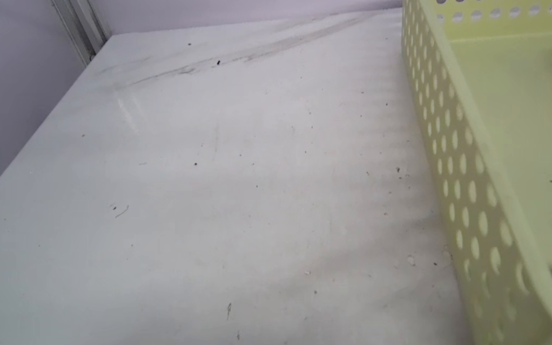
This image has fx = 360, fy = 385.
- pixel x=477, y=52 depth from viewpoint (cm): 29.2
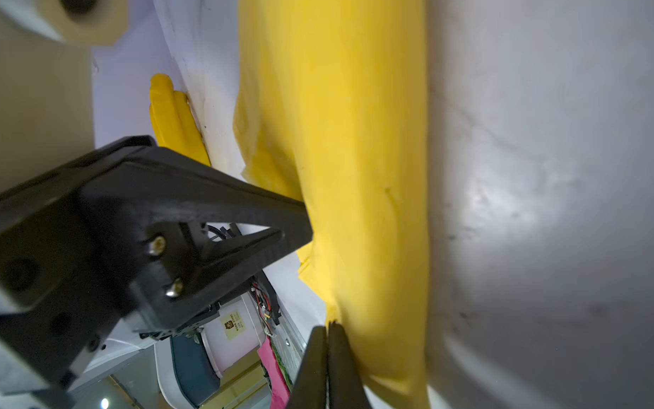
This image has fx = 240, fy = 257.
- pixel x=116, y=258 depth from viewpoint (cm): 8.6
